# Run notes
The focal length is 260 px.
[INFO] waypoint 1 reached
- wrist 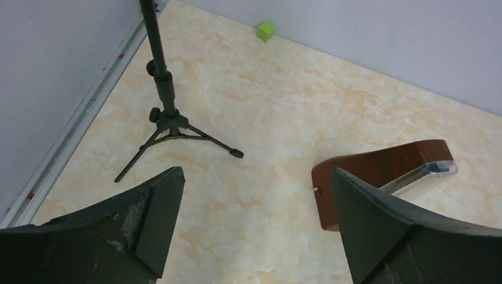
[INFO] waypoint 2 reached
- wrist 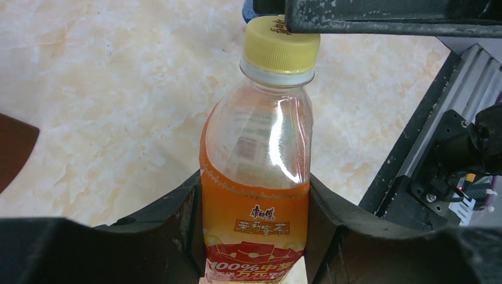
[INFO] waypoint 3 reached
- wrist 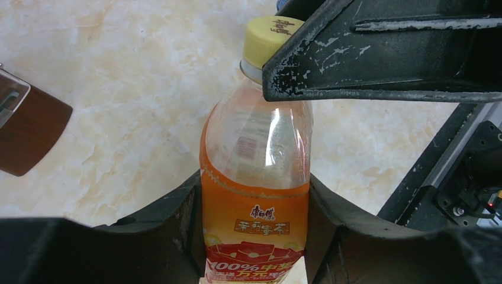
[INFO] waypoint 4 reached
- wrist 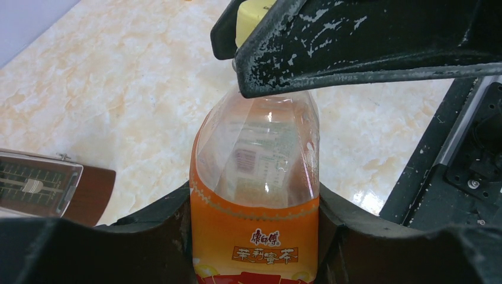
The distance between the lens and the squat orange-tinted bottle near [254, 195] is 9.1 centimetres.
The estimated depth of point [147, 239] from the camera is 5.6 centimetres.
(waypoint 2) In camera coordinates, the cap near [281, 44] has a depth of 8.9 centimetres.
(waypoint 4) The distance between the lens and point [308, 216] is 9.3 centimetres.
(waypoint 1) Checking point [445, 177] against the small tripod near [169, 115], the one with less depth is point [445, 177].
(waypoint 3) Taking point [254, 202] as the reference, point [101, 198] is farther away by 18.2 centimetres.
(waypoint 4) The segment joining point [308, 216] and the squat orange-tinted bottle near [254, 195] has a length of 2.2 centimetres.
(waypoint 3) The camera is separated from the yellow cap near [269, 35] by 9.2 centimetres.
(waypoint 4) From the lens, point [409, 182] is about 39.2 centimetres away.
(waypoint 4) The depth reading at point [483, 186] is 36.4 centimetres.
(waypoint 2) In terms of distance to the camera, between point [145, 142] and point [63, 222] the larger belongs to point [145, 142].
